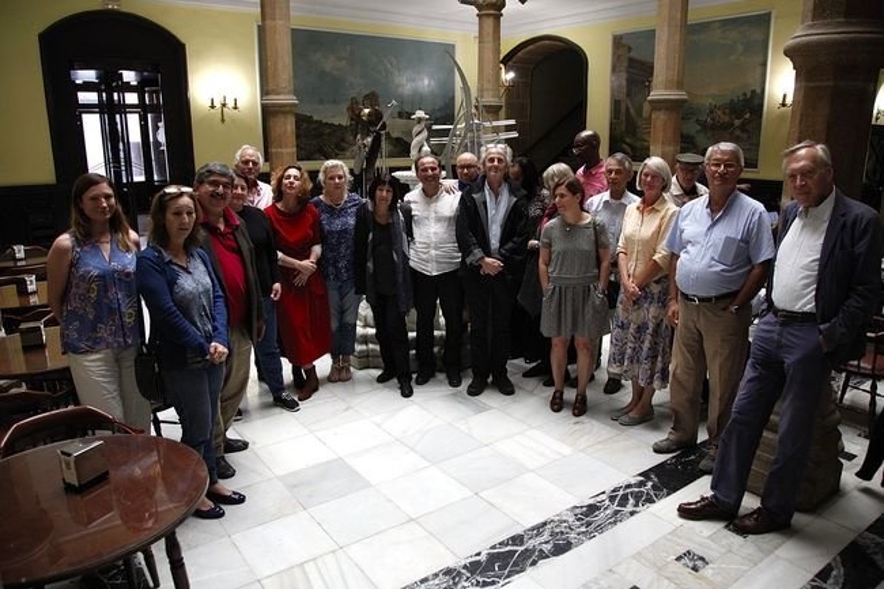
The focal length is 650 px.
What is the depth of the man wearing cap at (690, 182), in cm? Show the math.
Opposite edges: (682, 153), (682, 206)
Actual size ≈ 34.9 cm
Size in the image = 206 - 153 = 53 px
Depth = focal length × actual size / size in the image = 650 × 34.9 / 53 = 428.0 cm
